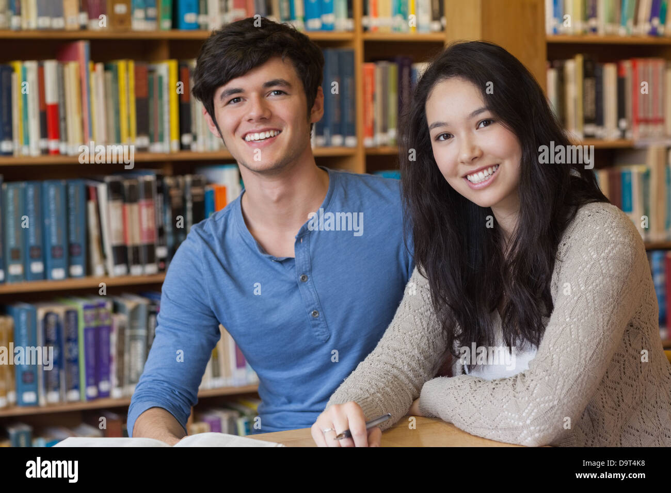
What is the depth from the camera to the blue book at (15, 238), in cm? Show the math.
Opposite edges: (14, 182), (13, 281)
True span across the view: about 31.5 cm
Span in the image = sqrt((14 - 13)^2 + (281 - 182)^2) = 99 px
Focal length: about 720 px
Distance from the camera = focal length * true span / span in the image = 720 * 31.5 / 99 = 229.1 cm
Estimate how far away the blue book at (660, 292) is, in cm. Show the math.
Opposite edges: (659, 250), (660, 326)
True span across the view: about 31.7 cm
Span in the image = sqrt((660 - 659)^2 + (326 - 250)^2) = 76 px
Distance from the camera = focal length * true span / span in the image = 720 * 31.7 / 76 = 300.3 cm
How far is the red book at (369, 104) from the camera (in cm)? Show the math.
Opposite edges: (368, 62), (368, 146)
True span across the view: about 30.9 cm
Span in the image = 146 - 62 = 84 px
Distance from the camera = focal length * true span / span in the image = 720 * 30.9 / 84 = 264.9 cm
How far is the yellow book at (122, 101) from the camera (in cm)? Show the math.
Opposite edges: (121, 60), (124, 143)
True span across the view: about 27.6 cm
Span in the image = sqrt((124 - 121)^2 + (143 - 60)^2) = 83 px
Distance from the camera = focal length * true span / span in the image = 720 * 27.6 / 83 = 239.4 cm
